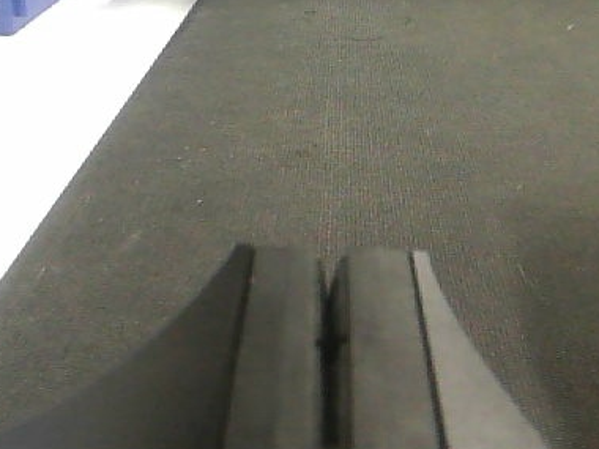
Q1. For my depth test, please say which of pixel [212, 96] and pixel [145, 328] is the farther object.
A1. pixel [212, 96]

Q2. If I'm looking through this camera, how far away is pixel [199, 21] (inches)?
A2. 30 in

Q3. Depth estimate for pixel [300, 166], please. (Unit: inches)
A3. 19 in

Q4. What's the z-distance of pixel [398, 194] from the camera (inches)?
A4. 18 in

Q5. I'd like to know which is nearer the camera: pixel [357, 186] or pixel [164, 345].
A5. pixel [164, 345]

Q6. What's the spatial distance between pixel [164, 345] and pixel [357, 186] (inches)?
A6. 15 in

